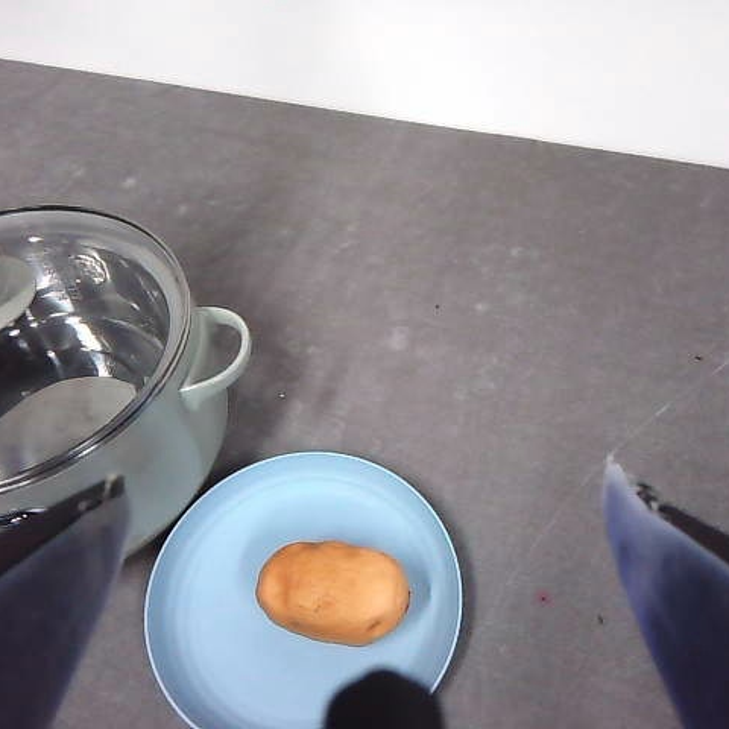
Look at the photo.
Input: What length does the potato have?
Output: approximately 9.3 cm
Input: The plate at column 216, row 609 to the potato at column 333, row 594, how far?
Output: approximately 9.5 cm
